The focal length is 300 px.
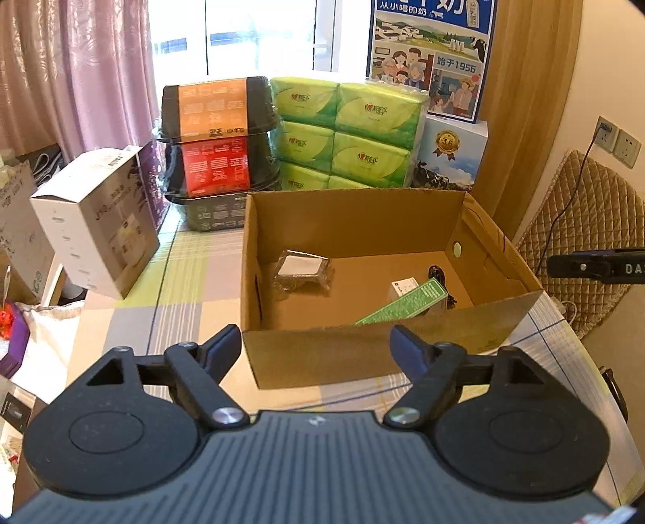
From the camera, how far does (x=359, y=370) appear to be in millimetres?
309

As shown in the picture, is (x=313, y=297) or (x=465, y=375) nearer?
(x=465, y=375)

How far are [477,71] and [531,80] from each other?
34.9 cm

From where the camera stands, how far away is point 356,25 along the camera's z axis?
1168 mm

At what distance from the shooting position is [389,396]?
0.319 metres

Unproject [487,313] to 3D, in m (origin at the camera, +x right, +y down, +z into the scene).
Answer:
(0.176, 0.059, 0.273)

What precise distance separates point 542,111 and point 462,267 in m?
0.644

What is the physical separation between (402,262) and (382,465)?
1.495 feet

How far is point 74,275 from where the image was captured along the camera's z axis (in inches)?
14.18

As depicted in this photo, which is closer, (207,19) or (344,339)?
(344,339)

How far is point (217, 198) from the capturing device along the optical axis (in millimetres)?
453

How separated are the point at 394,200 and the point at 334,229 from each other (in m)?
0.097

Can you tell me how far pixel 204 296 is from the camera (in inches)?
16.06

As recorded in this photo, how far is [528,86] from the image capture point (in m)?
0.563

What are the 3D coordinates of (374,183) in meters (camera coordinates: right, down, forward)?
(0.093, -0.121, 0.480)

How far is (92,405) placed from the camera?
5.1 cm

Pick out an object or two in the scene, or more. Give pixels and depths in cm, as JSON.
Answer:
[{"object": "blue-white cow box", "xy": [452, 155], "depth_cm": 49.7}, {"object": "tall blue milk carton", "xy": [431, 57], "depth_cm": 41.4}]

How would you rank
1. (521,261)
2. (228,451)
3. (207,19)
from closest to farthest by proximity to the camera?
1. (228,451)
2. (521,261)
3. (207,19)
